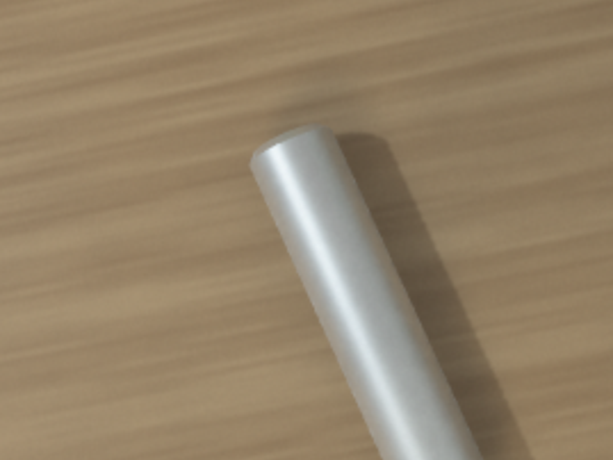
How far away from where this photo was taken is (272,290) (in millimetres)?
202

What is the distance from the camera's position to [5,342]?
0.674 feet

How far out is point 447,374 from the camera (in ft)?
0.649

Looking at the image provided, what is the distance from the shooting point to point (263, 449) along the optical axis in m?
0.200

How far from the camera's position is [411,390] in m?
0.186

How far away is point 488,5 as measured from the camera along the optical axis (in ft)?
0.660

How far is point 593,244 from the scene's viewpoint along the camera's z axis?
0.197 meters

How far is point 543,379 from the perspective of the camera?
0.196 meters
